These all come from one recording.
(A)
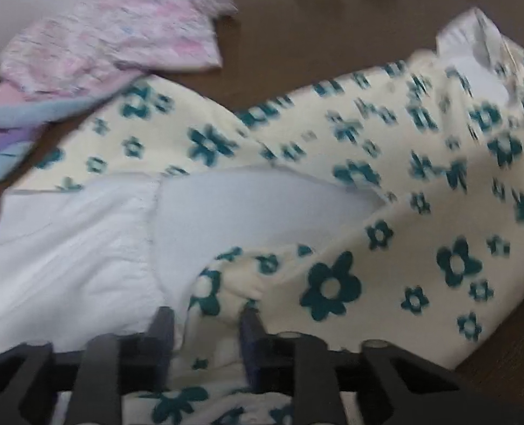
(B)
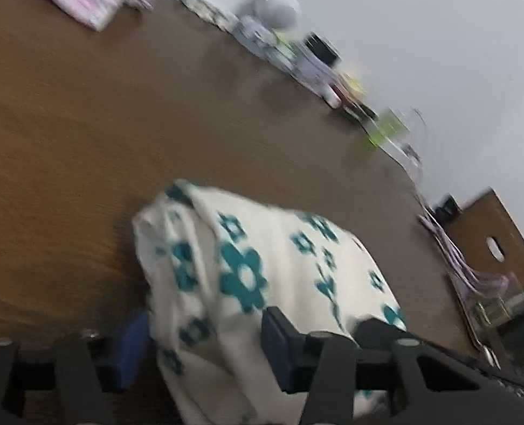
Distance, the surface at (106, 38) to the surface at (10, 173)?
Around 8.8 inches.
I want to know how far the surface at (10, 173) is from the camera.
6.9 inches, roughly.
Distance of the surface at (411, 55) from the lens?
It's roughly 36.6 inches from the lens.
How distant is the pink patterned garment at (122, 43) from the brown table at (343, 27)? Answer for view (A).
Looks like 9.7 inches.
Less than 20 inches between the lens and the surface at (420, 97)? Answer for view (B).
Nope.
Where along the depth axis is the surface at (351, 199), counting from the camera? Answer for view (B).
Depth: 20.6 inches.
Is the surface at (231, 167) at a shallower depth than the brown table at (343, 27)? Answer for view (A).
Yep.
